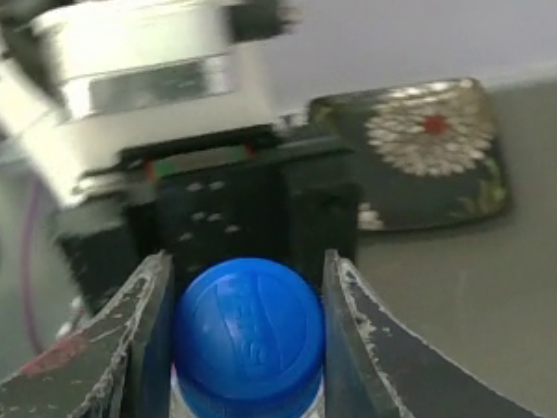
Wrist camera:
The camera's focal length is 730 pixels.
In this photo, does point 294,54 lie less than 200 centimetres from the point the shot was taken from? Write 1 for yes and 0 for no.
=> 1
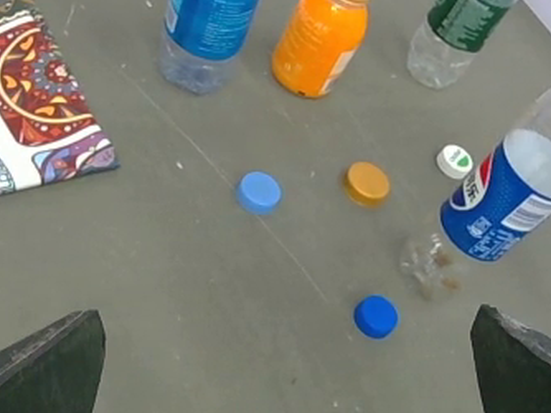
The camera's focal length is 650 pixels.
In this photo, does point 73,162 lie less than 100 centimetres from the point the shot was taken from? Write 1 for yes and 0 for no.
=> 1
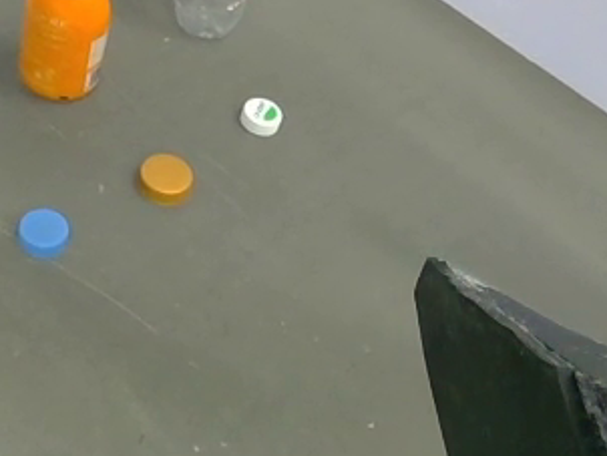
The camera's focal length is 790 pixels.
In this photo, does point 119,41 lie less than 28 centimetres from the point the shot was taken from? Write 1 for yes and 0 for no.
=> 0
